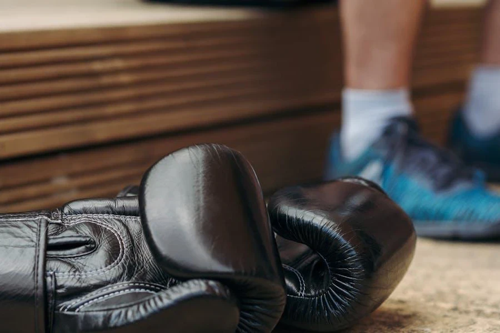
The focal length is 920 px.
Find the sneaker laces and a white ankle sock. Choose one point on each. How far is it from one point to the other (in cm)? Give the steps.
Sneaker laces: pixel (425, 156), depth ≈ 117.9 cm
White ankle sock: pixel (369, 116), depth ≈ 121.3 cm
Offset across the image ≈ 8.6 cm
Depth offset = 121.3 − 117.9 = 3.4 cm
Straight-line distance = √(offset across the image² + depth offset²) = √(8.6² + 3.4²) = 9.2 cm
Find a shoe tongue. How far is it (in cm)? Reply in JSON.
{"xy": [403, 125], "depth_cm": 119.7}
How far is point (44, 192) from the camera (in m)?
1.134
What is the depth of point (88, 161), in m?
1.168
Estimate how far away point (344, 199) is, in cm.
85.2
